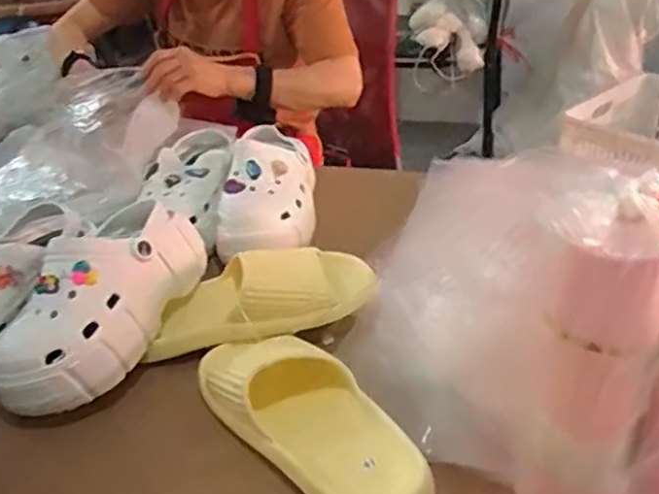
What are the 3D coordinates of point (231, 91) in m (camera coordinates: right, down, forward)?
(-0.146, -0.232, 1.010)

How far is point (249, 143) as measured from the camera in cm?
84.2

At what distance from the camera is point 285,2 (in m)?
1.070

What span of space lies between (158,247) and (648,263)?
47.1cm

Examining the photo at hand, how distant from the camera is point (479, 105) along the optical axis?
7.295 feet

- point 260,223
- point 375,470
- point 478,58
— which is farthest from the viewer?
point 478,58

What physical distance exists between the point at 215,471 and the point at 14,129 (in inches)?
31.08

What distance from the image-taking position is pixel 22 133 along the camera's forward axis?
1084 millimetres

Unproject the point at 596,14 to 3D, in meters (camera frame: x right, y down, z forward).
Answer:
(0.734, -0.643, 1.874)

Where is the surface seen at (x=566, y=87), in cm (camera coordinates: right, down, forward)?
(69.5, -46.9, 200.2)

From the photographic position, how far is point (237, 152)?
32.62 inches

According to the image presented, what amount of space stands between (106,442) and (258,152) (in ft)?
1.292

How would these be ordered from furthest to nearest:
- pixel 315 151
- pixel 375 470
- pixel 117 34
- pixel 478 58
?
pixel 478 58
pixel 315 151
pixel 117 34
pixel 375 470

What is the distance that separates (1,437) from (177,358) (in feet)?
0.548

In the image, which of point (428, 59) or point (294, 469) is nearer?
point (294, 469)

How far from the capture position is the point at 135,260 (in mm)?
647

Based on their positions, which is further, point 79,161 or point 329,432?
point 79,161

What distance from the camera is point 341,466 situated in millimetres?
527

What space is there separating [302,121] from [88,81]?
1.260 ft

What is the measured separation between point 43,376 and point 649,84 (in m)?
1.776

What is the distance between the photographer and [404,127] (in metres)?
2.393

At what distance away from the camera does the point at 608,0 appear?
185.0cm

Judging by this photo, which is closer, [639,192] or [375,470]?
[639,192]
